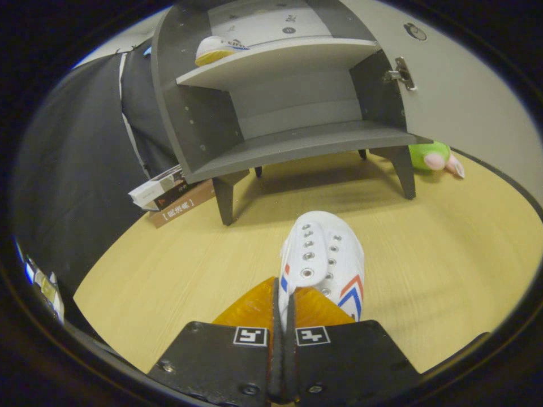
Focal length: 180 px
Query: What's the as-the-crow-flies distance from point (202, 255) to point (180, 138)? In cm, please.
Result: Estimated: 21.6 centimetres.
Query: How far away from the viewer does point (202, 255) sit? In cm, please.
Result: It's about 27.0 centimetres away.
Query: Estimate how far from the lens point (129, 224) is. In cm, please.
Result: It's 69.7 centimetres away.
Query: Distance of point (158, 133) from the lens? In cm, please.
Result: Its depth is about 68.6 centimetres.
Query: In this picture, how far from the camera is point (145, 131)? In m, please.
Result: Maybe 0.681 metres.
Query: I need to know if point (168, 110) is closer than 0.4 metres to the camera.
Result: yes
